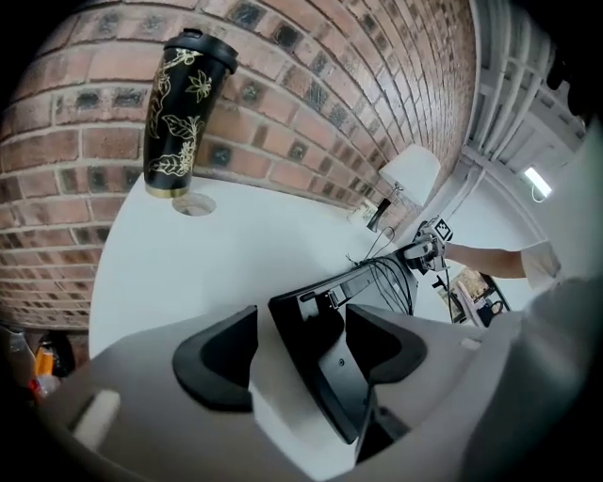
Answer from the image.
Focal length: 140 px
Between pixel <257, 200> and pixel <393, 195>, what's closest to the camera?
pixel <257, 200>

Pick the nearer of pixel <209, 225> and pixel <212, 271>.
pixel <212, 271>

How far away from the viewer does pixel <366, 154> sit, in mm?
407

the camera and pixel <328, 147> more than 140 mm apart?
yep

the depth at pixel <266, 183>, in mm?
308

